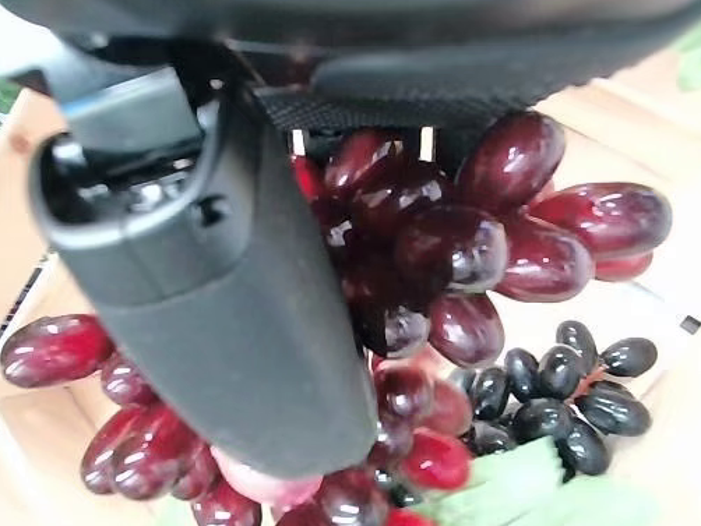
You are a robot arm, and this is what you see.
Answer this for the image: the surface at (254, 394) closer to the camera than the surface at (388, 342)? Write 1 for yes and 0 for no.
1

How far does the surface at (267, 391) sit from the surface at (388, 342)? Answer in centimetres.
3.2 cm

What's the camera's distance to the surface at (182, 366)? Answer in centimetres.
5.9 cm

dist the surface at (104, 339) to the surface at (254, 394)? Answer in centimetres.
6.8 cm

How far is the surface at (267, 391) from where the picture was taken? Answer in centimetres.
6.4 cm

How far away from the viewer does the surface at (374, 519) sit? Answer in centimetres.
10.1 cm

